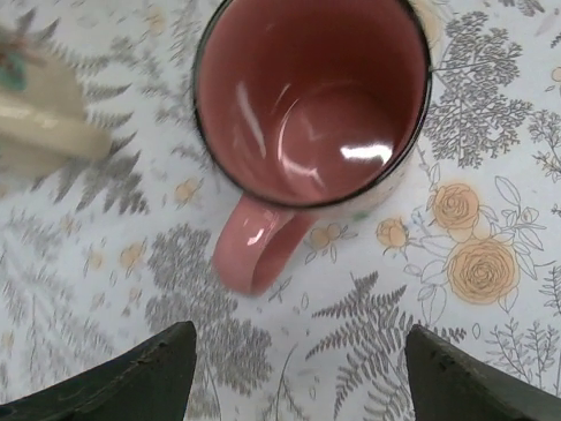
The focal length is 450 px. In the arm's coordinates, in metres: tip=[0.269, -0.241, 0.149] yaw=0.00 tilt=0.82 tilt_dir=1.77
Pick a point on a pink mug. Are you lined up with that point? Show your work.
Pink mug: at (311, 87)
Spot straight below the gripper: (344, 296)
Offset right in the picture: about -0.017 m
Offset up in the picture: about 0.118 m
Picture right, in the arm's axes = (cos(yaw), sin(yaw)) = (cos(0.00), sin(0.00)) = (1.000, 0.000)
Picture up, in the arm's axes = (-sin(yaw), cos(yaw)) = (0.000, 1.000)
Move = offset right * picture right + offset up * picture up = -0.017 * (1.000, 0.000) + 0.118 * (0.000, 1.000) = (-0.017, 0.118) m
Target = tip + move = (0.269, -0.241) + (-0.017, 0.118) = (0.252, -0.123) m
Distance to move = sqrt((-0.017)^2 + 0.118^2) = 0.119 m
Lined up (within 0.02 m)? 0.119 >= 0.02, so no
